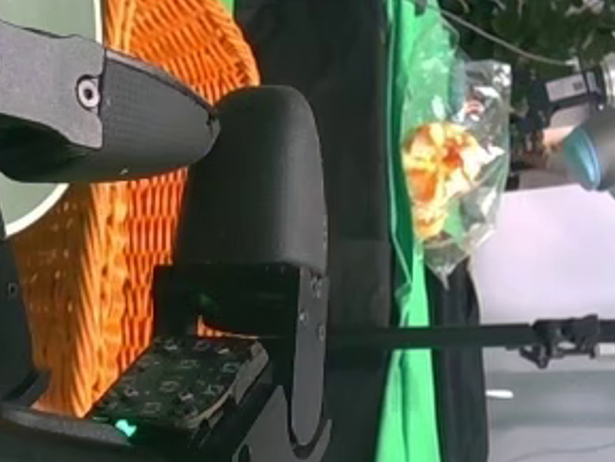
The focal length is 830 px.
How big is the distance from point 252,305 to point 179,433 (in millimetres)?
32

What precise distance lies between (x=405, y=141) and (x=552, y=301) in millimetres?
1045

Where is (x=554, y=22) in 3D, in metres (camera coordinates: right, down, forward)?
(1.194, -1.018, 4.310)

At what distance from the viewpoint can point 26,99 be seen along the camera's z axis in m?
0.11

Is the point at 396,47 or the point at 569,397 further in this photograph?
the point at 569,397

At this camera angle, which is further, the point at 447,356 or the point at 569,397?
the point at 569,397

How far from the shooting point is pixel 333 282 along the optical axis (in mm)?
980

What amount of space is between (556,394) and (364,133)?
88.1 centimetres

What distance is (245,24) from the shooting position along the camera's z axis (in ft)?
3.70

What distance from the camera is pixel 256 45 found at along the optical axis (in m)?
1.12

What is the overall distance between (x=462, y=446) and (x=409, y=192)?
435 millimetres

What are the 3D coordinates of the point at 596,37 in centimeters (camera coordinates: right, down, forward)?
(139.7, -94.1, 431.2)

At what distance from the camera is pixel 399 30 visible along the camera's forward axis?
44.32 inches

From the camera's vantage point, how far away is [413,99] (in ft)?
3.60

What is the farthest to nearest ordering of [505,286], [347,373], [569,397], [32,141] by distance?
[505,286] → [569,397] → [347,373] → [32,141]

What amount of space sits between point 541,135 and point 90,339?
1.08 meters

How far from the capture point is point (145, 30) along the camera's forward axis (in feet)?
1.60

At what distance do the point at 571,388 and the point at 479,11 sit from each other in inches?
119.51

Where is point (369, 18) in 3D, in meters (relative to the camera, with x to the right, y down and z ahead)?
(0.075, -0.271, 1.095)

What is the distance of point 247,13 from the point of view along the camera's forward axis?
1138 mm

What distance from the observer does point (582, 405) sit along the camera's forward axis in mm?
1661

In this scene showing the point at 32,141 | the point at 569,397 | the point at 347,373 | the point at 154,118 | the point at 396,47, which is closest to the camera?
the point at 32,141

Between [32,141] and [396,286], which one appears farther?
[396,286]
